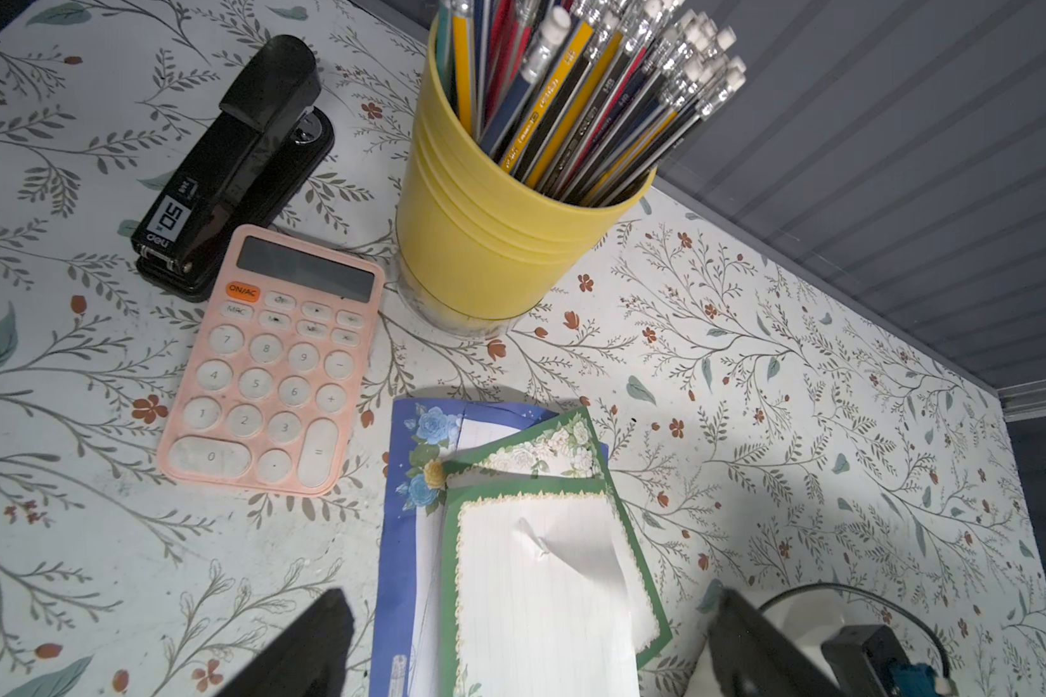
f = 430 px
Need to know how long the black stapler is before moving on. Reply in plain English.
That's around 0.147 meters.
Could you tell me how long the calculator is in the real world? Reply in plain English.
around 0.137 meters
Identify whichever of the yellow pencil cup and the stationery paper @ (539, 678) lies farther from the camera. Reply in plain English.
The stationery paper is deeper.
